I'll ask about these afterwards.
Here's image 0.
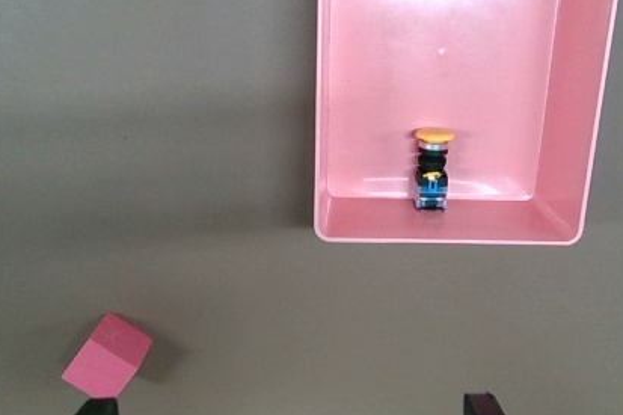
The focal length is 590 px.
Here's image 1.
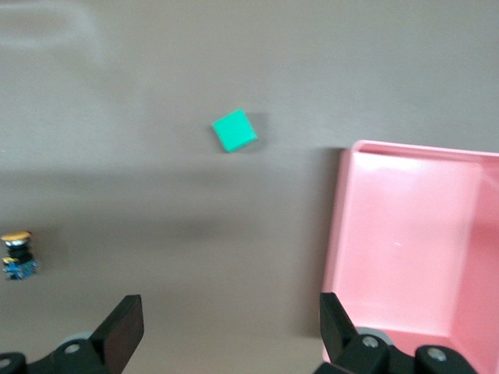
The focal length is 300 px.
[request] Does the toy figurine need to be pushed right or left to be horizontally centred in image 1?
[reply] right
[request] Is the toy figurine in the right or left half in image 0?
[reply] right
